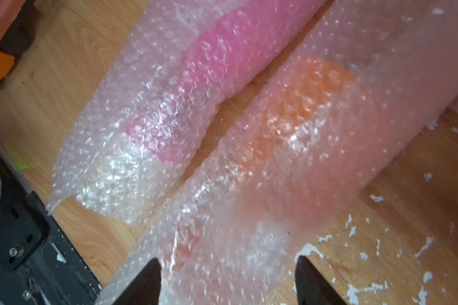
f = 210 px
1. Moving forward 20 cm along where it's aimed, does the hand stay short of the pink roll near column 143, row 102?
No
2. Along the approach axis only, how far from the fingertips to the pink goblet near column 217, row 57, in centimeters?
~9.0 cm
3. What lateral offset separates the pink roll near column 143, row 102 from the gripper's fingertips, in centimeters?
5.9 cm left
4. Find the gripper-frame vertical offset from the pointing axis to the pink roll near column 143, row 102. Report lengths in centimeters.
5.2 cm up
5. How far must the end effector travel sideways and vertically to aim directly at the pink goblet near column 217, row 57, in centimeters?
1.0 cm left, 7.7 cm up
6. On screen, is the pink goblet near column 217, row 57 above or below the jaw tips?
Above
